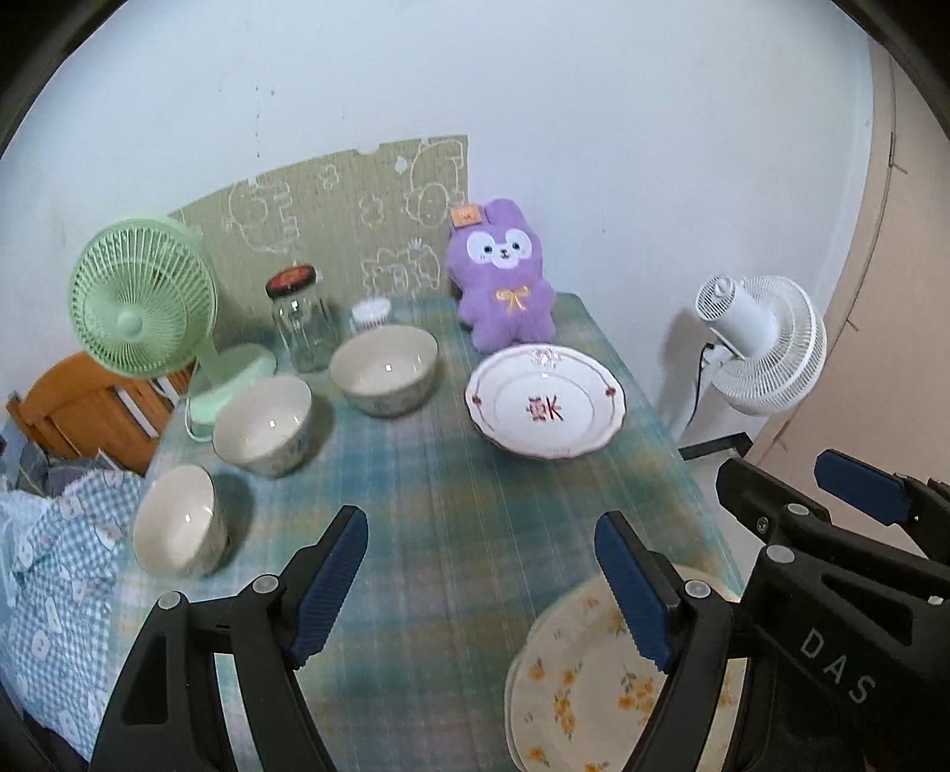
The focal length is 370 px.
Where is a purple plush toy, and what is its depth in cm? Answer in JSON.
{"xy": [505, 285], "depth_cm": 45.9}
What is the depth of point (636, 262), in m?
0.595
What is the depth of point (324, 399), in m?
0.451
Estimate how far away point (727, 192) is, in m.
0.487
